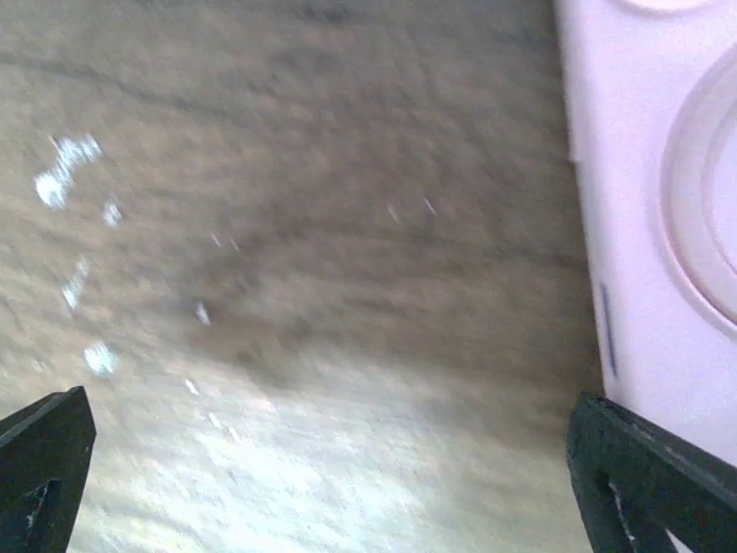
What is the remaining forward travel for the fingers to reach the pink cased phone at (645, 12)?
~0.019 meters
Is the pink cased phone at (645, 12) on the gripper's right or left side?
right
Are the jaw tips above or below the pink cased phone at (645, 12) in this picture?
below
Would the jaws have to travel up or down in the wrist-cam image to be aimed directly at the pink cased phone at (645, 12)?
up
